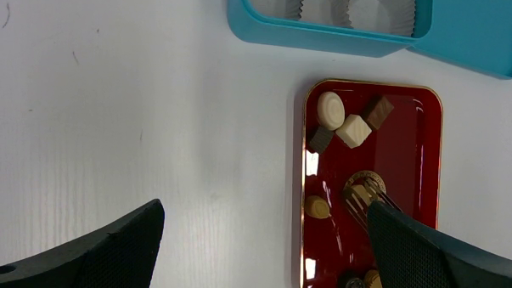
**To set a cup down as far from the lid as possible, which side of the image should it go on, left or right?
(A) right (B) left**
B

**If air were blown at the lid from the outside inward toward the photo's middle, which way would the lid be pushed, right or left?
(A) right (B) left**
B

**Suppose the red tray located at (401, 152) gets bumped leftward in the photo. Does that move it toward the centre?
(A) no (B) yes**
B

